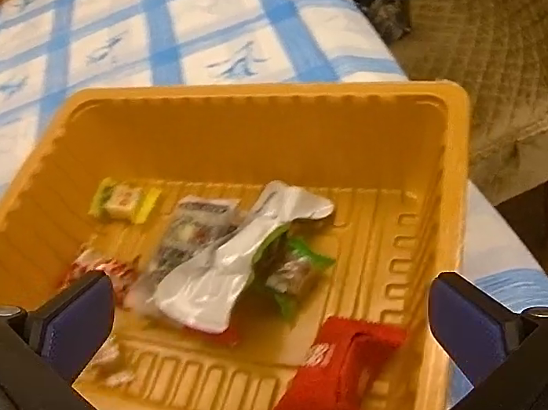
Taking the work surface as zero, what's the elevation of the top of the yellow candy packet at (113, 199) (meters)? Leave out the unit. 0.016
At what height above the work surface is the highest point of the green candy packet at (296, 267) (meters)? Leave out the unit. 0.024
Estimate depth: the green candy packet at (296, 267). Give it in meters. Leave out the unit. 0.320
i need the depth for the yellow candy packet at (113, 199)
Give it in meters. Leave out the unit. 0.398
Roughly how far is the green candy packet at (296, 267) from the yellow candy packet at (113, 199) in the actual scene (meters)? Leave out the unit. 0.149
